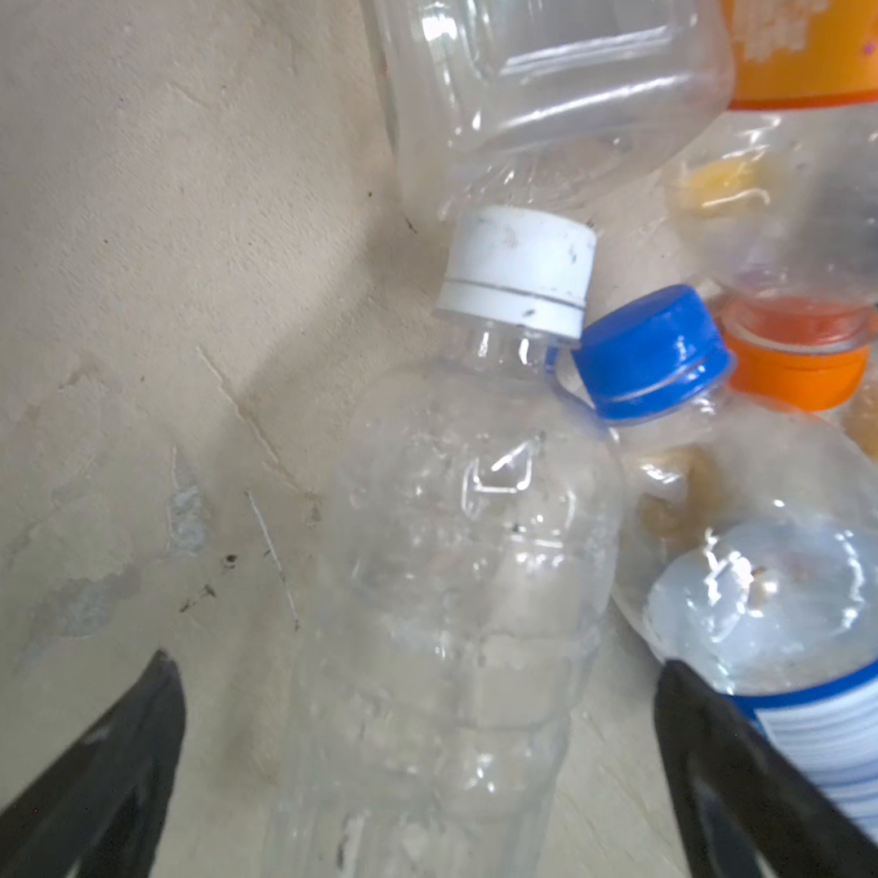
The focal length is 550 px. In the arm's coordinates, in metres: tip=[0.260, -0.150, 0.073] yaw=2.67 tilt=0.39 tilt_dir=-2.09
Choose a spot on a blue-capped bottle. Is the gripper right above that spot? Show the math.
Blue-capped bottle: pixel (768, 586)
Where the gripper would land: (410, 544)
Gap right in the image ≈ 0.070 m
Gap up in the image ≈ 0.010 m, after correcting for the viewing angle (in raw pixels, the point is below the landing spot)
Image right, in the arm's axes = (cos(yaw), sin(yaw)) = (cos(2.67), sin(2.67)) = (-0.891, 0.454)
Image up, in the arm's axes = (-sin(yaw), cos(yaw)) = (-0.454, -0.891)
Move = gap right * image right + gap up * image up = 0.070 * (-0.891, 0.454) + 0.010 * (-0.454, -0.891) = (-0.067, 0.023) m
New position = tip + move = (0.260, -0.150) + (-0.067, 0.023) = (0.193, -0.127) m
Distance to move = sqrt((-0.067)^2 + 0.023^2) = 0.071 m
Lined up (within 0.02 m)? 0.071 >= 0.02, so no
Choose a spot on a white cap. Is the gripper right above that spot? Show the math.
White cap: pixel (517, 277)
Where the gripper would land: (410, 544)
Gap right in the image ≈ 0.021 m
Gap up in the image ≈ 0.067 m
Image right, in the arm's axes = (cos(yaw), sin(yaw)) = (cos(2.67), sin(2.67)) = (-0.891, 0.454)
Image up, in the arm's axes = (-sin(yaw), cos(yaw)) = (-0.454, -0.891)
Move = gap right * image right + gap up * image up = 0.021 * (-0.891, 0.454) + 0.067 * (-0.454, -0.891) = (-0.049, -0.050) m
New position = tip + move = (0.260, -0.150) + (-0.049, -0.050) = (0.211, -0.200) m
Distance to move = sqrt((-0.049)^2 + (-0.050)^2) = 0.070 m
Lined up (within 0.02 m)? 0.070 >= 0.02, so no
